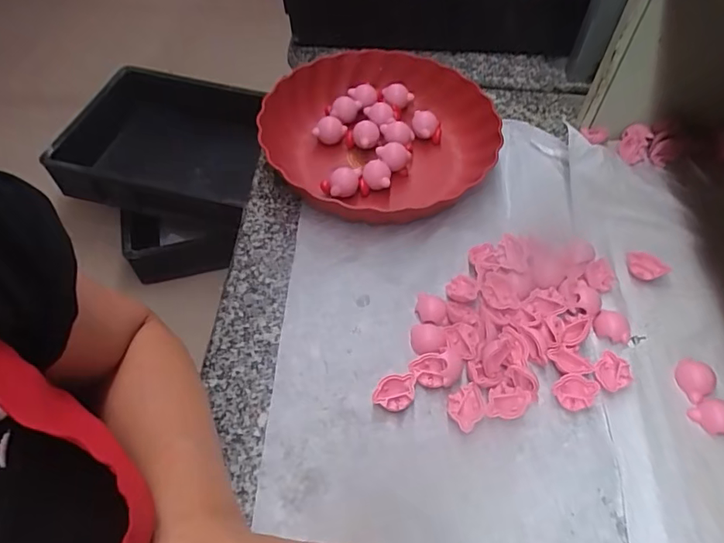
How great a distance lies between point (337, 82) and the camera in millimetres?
586

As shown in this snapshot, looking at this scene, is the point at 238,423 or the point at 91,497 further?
the point at 238,423

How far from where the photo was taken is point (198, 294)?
1400 mm

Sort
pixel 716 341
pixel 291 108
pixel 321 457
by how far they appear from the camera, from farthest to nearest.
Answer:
pixel 291 108 → pixel 716 341 → pixel 321 457

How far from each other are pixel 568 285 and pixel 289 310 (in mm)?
250

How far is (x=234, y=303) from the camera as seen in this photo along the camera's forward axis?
0.448 meters

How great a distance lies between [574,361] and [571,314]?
44mm

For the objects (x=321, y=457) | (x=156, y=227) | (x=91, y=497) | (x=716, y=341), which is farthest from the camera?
(x=156, y=227)

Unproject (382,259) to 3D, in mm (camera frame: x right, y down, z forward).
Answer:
(20, -11, 476)

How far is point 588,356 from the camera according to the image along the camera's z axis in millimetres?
423

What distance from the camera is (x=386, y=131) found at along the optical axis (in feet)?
1.815

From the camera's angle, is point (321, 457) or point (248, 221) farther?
point (248, 221)

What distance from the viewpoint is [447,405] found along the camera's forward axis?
0.383 meters

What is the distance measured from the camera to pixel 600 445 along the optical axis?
14.72 inches

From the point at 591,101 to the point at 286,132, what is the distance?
33.2 centimetres

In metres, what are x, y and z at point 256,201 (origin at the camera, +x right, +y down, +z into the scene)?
(-0.108, -0.071, 0.521)

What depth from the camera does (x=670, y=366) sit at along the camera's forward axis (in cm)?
39.9

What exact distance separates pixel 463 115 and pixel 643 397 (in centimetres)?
34.3

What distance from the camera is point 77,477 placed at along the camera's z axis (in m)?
0.182

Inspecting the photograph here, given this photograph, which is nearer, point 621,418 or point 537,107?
point 621,418

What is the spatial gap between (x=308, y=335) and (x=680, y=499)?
304mm

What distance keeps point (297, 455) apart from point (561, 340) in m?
0.232

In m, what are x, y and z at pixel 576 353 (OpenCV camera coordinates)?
(0.179, 0.069, 0.411)
